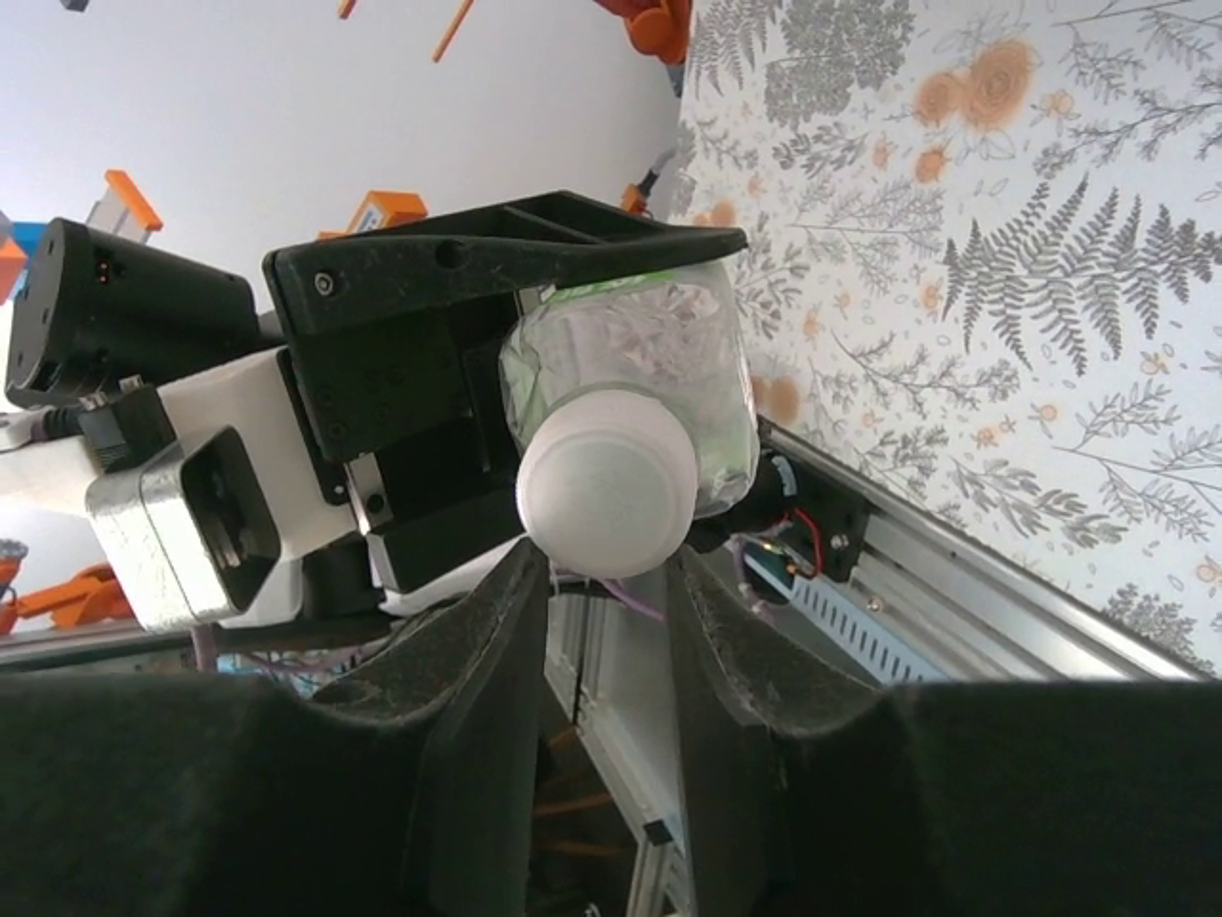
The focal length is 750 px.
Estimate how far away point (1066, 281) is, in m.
0.39
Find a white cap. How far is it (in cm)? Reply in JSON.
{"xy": [608, 478], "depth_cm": 12.9}
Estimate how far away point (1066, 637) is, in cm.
40.8
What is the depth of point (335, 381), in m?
0.21
